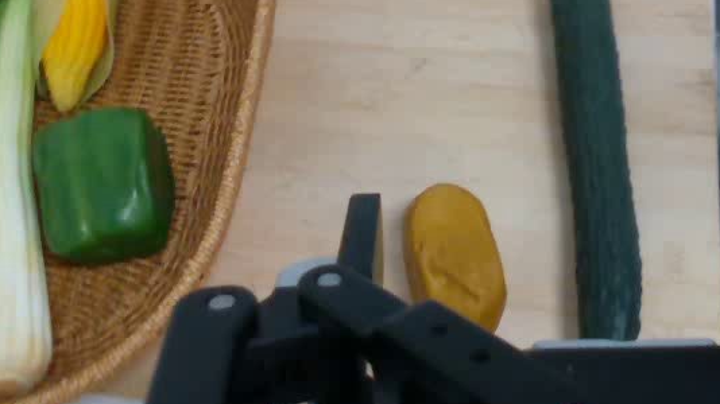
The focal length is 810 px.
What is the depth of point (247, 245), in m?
0.488
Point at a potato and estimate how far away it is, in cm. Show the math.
Pixel: (455, 256)
Endpoints: (406, 266), (500, 253)
Span in the image = √((500 − 406)² + (266 − 253)²) = 95 px
Actual span ≈ 5.1 cm
Depth = focal length × actual span / span in the image = 810 × 5.1 / 95 = 43.5 cm
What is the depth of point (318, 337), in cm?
12.9
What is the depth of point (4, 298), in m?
0.421
